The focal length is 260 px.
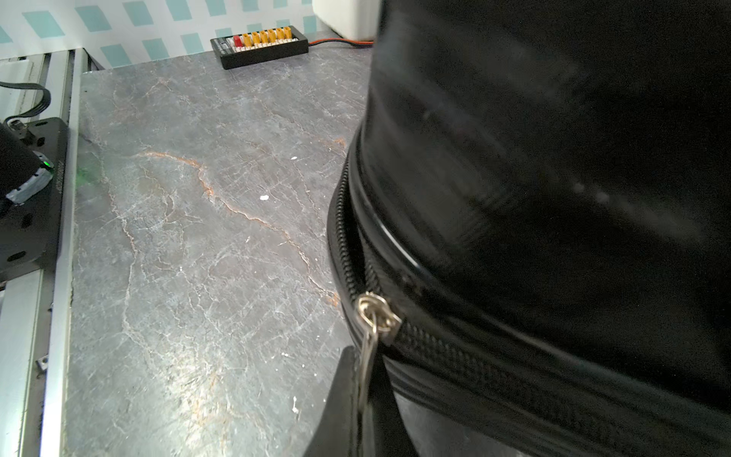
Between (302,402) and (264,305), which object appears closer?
(302,402)

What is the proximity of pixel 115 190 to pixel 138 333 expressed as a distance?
147mm

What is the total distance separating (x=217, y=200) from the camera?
0.247 metres

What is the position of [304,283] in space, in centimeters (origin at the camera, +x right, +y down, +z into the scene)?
(-4.4, 4.5, 20.4)

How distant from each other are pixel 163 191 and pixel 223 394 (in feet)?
0.620

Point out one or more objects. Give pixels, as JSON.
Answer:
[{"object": "slider", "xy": [378, 316]}, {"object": "zipper", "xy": [455, 352]}]

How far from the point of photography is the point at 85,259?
0.671 feet

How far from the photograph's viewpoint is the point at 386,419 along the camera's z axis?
0.062 metres

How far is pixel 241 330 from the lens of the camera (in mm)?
181

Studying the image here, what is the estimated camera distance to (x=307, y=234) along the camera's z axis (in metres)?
0.230

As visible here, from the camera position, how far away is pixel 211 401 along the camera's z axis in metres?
0.157

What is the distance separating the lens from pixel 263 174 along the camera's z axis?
0.890 ft

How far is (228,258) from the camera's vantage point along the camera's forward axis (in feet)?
0.696

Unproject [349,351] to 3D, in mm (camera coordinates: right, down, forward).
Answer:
(-4, 41, 88)

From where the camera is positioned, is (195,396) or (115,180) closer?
(195,396)

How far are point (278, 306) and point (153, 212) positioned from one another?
0.496 ft

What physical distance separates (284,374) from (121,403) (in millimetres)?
96

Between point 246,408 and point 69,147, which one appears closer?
point 246,408
